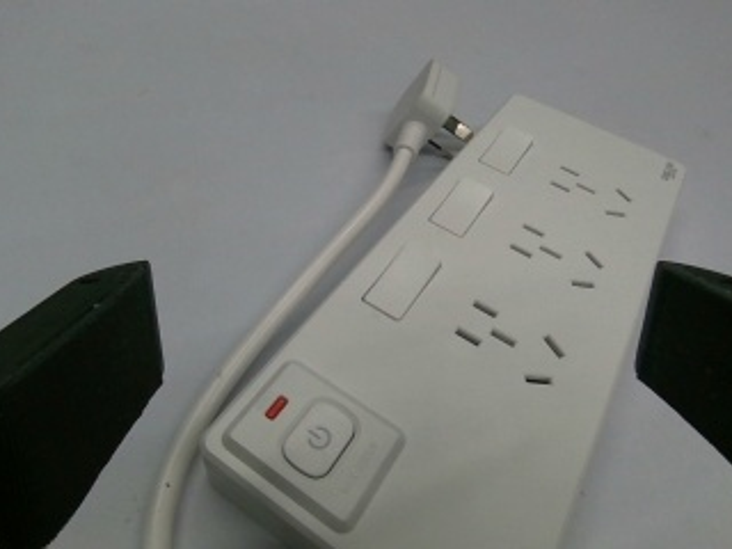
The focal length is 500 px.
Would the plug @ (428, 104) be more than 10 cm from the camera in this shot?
Yes
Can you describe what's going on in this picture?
A white power strip lies at an angle on a pale, plain surface, with its cord running alongside it and its plug resting near the far end. It has three groups of socket slots, three rectangular switches or panels, and a power button next to a small red indicator. Two dark gripper fingers reach in from the left and right edges.
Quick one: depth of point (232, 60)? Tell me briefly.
Around 27.8 cm.
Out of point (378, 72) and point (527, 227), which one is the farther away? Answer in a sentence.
I think point (378, 72).
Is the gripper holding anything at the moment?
No, it doesn't appear to be holding anything
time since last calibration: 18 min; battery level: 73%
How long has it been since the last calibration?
18 minutes
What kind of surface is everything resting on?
A plain, pale grey-white surface
